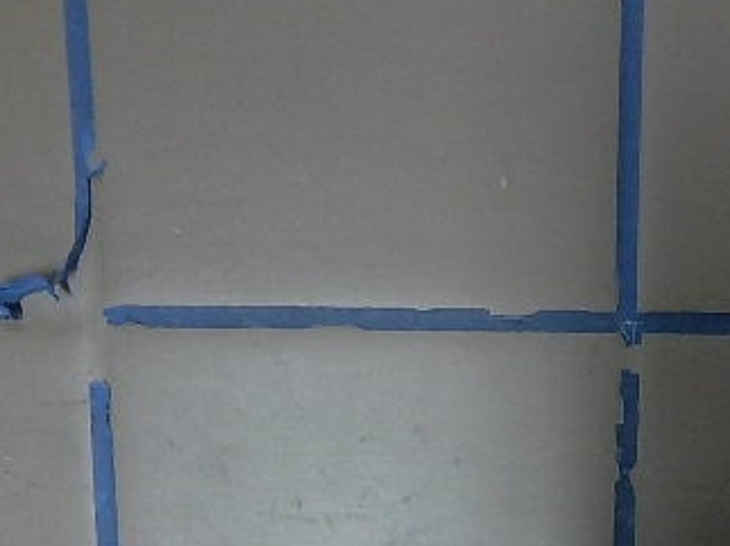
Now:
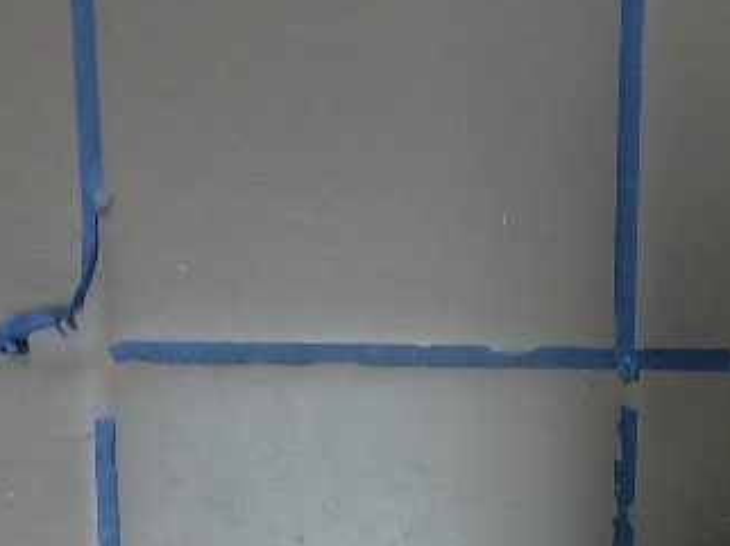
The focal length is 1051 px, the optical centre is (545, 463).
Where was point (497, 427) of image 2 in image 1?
[498, 389]
